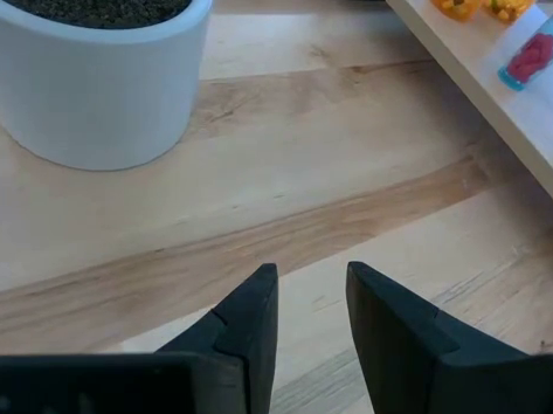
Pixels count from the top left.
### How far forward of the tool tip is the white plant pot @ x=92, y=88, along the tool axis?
About 1.8 in.

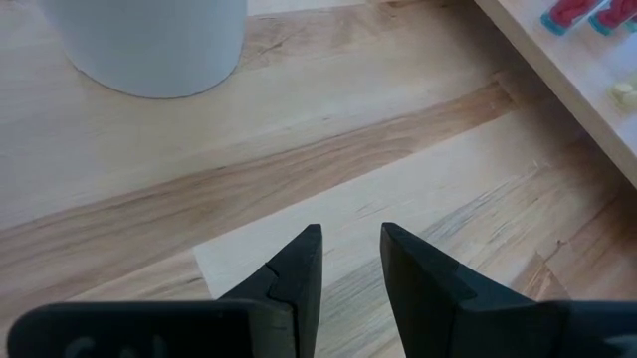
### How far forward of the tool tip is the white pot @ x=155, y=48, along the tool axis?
About 1.9 in.

